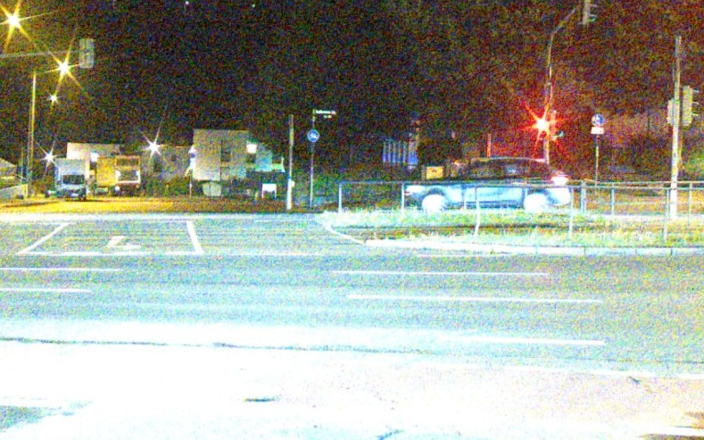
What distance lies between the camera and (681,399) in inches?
405

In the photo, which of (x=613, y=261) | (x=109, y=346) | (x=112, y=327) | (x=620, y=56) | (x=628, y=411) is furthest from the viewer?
(x=620, y=56)

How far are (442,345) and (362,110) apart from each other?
150 ft

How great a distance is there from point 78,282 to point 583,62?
142 feet

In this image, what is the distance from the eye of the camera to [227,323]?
1402 cm

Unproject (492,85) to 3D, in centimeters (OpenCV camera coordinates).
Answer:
(499, -457, 5147)

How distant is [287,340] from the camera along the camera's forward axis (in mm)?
12906

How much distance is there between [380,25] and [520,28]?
30.2 feet

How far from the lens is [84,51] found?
170ft

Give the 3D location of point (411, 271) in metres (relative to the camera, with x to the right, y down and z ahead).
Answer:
(0.84, 0.69, 20.34)

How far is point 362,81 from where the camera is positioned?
5775 cm

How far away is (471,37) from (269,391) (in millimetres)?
42901

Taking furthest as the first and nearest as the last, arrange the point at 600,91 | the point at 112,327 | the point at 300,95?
the point at 600,91
the point at 300,95
the point at 112,327

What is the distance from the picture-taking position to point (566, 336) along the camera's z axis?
13914mm

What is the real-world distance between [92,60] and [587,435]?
45061mm

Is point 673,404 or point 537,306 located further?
point 537,306

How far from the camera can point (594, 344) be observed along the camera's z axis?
13.3 m

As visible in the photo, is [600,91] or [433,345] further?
[600,91]

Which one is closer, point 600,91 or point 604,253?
point 604,253

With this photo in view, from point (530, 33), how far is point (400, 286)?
112 feet

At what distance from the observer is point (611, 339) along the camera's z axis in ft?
44.6

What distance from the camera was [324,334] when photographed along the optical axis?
44.0 feet

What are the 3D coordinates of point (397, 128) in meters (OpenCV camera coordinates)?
(1.91, -3.65, 60.35)
